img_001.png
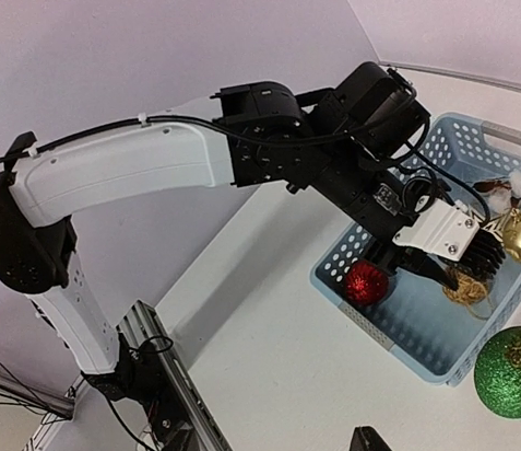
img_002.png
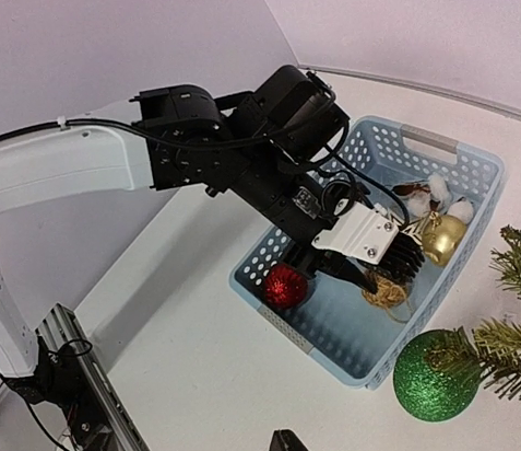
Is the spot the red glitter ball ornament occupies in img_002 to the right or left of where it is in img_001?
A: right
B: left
B: left
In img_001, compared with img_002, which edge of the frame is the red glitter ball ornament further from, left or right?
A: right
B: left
B: left
